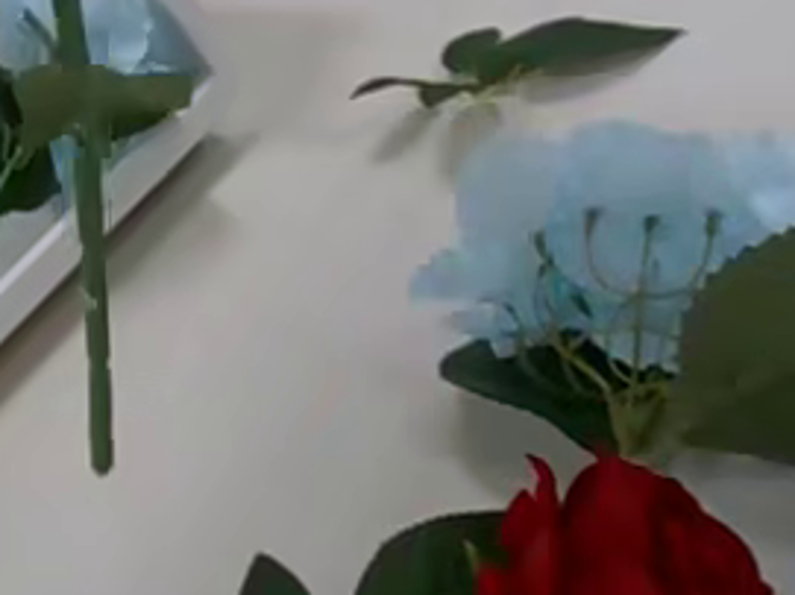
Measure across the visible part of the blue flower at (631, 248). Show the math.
Real size ≈ 7.4 cm
Edges: (623, 358), (641, 125)
Apparent size = √((641 − 623)² + (358 − 125)²) = 234 px
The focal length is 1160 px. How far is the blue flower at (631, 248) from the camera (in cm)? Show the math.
Depth = focal length × real size ÷ apparent size = 1160 × 7.4 ÷ 234 = 36.7 cm
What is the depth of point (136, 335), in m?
0.601
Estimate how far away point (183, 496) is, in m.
0.500
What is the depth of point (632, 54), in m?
0.539
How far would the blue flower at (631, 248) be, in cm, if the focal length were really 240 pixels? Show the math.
Depth = focal length × real size ÷ apparent size = 240 × 7.4 ÷ 234 = 7.6 cm
